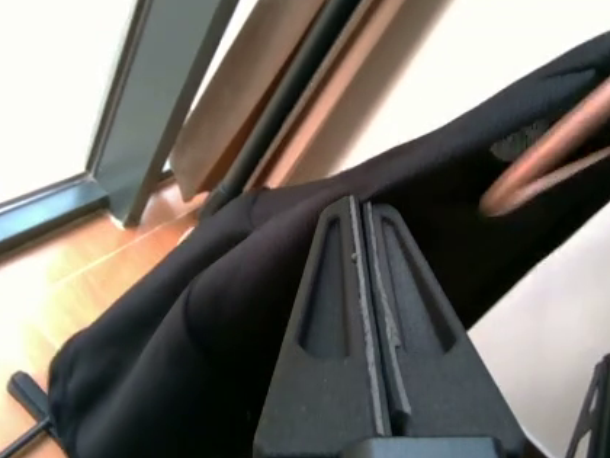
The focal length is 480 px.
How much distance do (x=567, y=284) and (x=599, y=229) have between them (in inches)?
7.31

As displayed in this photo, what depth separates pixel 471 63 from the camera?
1.15 meters

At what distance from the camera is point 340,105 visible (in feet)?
4.55

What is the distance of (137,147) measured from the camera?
4.021 feet

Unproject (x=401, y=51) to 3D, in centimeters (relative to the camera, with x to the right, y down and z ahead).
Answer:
(25.6, -46.8, 122.9)

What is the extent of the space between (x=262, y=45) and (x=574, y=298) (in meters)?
1.06

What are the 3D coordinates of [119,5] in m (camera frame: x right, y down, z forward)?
(-0.403, -0.489, 1.037)

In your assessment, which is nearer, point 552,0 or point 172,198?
point 552,0

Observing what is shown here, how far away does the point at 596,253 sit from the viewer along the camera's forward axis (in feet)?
3.86

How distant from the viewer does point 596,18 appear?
981mm

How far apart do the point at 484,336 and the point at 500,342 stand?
51mm

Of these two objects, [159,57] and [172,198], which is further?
[172,198]

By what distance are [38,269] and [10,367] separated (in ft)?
0.84

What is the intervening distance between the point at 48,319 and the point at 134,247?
314mm

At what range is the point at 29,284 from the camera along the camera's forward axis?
1.15 m

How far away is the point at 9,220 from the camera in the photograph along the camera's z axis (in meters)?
1.17

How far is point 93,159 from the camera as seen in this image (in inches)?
52.35

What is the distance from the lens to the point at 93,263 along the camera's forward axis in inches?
49.90

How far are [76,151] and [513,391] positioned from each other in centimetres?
150.9

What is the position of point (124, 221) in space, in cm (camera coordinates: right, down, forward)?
(-52.6, -2.1, 138.7)
